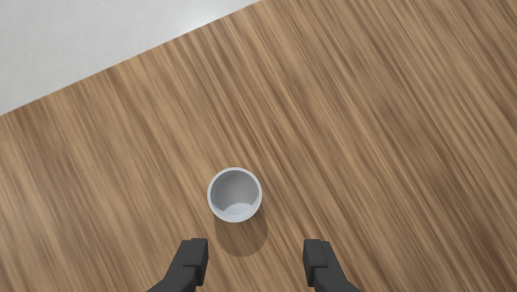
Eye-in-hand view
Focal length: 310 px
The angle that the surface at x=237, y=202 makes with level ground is 0 degrees.
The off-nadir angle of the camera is 10 degrees.
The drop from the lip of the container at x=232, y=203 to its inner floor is 1.9 cm.
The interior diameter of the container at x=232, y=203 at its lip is 3.8 cm.
